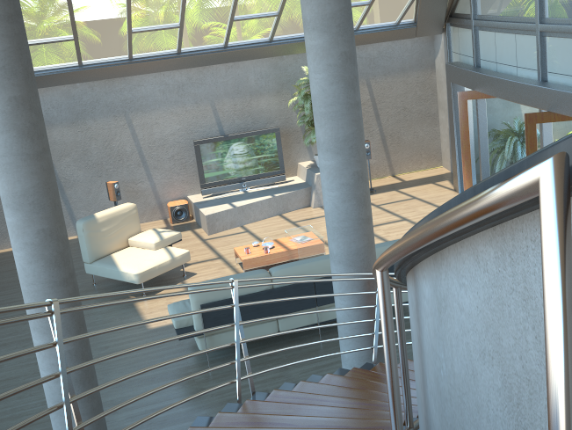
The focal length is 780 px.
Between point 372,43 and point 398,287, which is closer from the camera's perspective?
point 398,287

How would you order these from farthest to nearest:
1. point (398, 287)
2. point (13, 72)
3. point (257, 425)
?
1. point (13, 72)
2. point (257, 425)
3. point (398, 287)

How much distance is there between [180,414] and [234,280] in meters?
3.37

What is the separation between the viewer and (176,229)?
1372cm

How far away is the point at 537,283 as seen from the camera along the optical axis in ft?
4.42

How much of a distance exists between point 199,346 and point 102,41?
17.9ft

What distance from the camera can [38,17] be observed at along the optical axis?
10621 millimetres

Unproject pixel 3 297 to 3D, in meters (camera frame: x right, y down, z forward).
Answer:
(-4.01, 1.17, 11.43)

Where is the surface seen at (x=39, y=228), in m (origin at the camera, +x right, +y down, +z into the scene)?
(-1.69, 0.09, 5.50)

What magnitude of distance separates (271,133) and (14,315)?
558 cm

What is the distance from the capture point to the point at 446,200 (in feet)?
43.8

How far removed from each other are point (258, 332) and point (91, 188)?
6.53 m

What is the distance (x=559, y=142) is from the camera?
1.12m

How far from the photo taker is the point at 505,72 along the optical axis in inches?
443

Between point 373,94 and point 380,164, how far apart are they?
4.60 feet

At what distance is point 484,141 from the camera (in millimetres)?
12132

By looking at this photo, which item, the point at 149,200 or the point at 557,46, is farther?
the point at 149,200

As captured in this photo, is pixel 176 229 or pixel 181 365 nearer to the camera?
pixel 181 365

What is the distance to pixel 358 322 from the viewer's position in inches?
237

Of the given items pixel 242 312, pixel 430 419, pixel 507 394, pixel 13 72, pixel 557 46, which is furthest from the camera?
pixel 557 46

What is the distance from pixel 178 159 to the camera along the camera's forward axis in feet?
46.7

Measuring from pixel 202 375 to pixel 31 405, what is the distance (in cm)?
173

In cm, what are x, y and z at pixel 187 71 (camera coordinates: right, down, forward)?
(-174, -254, 1391)
